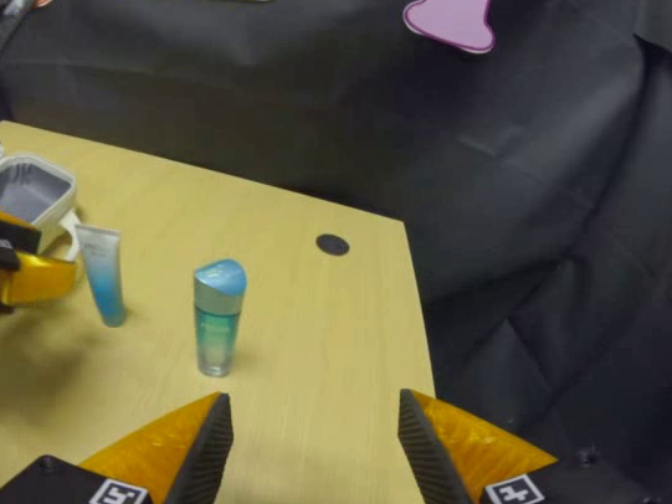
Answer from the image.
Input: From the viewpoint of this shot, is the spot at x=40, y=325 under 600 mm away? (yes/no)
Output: yes
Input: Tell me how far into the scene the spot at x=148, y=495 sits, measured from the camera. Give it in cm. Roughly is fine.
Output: 7 cm
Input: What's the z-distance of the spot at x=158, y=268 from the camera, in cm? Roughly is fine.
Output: 49 cm
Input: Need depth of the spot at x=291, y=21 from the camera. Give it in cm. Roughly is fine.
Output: 51 cm
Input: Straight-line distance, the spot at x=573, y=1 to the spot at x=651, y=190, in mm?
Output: 466 mm
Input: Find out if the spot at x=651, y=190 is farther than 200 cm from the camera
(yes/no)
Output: no
